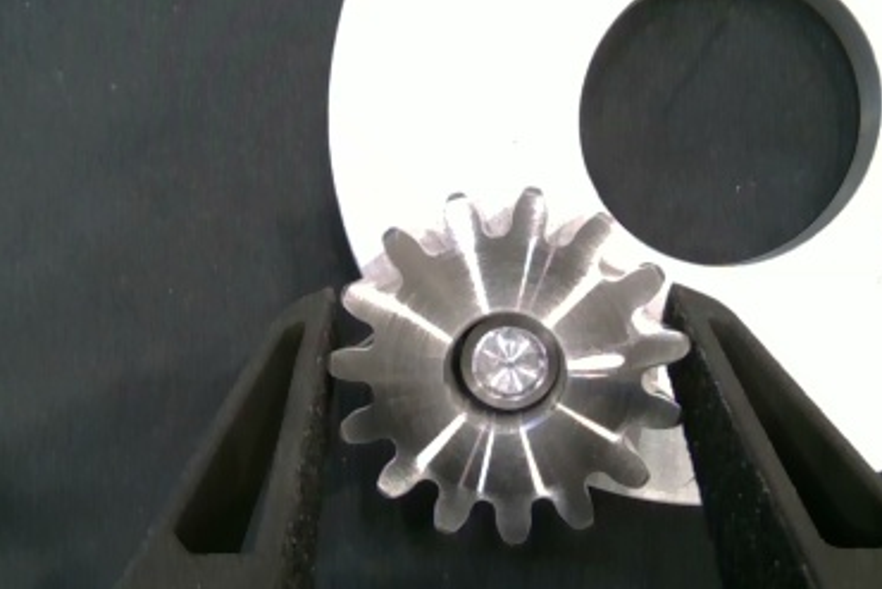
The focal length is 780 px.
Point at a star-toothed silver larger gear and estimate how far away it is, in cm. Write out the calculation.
Pixel: (508, 354)
Edge pixels: (484, 501), (539, 194)
Apparent span = √((539 − 484)² + (501 − 194)²) = 312 px
Physical span ≈ 4.2 cm
Depth = focal length × physical span ÷ apparent span = 780 × 4.2 ÷ 312 = 10.5 cm
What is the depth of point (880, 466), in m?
0.132
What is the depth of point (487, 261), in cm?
10.2
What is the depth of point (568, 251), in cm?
10.1
